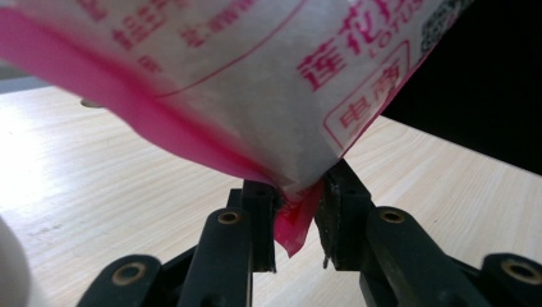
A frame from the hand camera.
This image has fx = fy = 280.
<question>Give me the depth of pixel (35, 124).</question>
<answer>27.6 cm</answer>
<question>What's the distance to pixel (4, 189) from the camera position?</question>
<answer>19.8 cm</answer>
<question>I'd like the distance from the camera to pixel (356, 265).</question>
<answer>7.9 cm</answer>
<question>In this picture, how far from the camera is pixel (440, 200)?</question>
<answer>22.3 cm</answer>
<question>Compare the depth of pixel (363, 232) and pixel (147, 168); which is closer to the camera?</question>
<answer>pixel (363, 232)</answer>
